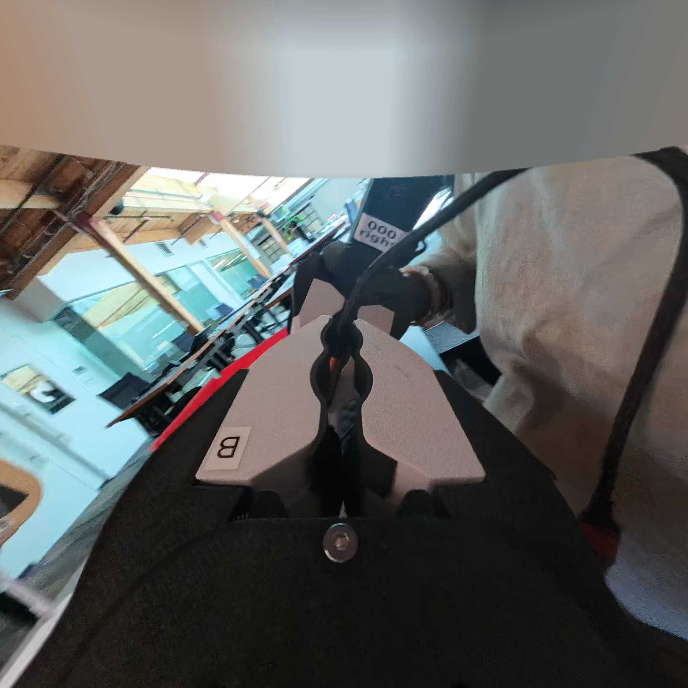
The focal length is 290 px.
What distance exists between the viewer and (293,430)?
0.243 feet

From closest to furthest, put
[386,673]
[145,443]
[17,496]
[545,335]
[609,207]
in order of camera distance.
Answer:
[386,673]
[609,207]
[545,335]
[17,496]
[145,443]

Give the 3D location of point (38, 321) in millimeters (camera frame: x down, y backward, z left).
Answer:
(-353, -4619, 4882)

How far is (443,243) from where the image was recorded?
1.251 feet

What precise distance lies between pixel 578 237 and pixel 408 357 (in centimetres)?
9.3

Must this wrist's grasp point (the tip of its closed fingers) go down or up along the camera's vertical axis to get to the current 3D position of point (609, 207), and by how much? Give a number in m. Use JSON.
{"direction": "up", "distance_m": 0.041}

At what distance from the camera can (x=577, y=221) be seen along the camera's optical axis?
0.121 meters

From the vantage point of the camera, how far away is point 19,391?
394.0 centimetres

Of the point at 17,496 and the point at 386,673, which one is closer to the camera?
the point at 386,673

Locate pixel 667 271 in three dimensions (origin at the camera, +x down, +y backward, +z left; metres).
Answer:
(-0.023, -0.090, -0.100)

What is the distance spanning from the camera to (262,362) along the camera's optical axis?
98mm

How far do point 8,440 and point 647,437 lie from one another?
222.27 inches

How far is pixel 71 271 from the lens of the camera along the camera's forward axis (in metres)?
4.852

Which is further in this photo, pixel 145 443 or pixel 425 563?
pixel 145 443

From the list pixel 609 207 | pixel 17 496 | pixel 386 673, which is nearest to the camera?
pixel 386 673

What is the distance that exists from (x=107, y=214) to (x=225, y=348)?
2789 mm

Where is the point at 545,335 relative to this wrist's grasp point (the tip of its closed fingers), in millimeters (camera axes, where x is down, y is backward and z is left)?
(5, -2, -102)

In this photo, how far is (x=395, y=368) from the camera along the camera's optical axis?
0.095 meters

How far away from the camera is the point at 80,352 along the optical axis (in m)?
4.916

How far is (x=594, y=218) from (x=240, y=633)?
16.1cm

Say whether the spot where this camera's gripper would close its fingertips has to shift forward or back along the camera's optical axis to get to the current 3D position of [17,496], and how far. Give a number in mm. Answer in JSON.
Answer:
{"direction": "forward", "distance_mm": 265}

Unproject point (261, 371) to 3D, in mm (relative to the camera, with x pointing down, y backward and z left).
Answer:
(9, -94, 27)

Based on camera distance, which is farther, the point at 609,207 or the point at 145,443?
the point at 145,443

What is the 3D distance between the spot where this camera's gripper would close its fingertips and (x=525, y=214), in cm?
11.6

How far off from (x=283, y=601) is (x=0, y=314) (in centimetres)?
655.6

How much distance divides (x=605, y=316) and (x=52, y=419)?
5880 mm

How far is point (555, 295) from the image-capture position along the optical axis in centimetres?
13.8
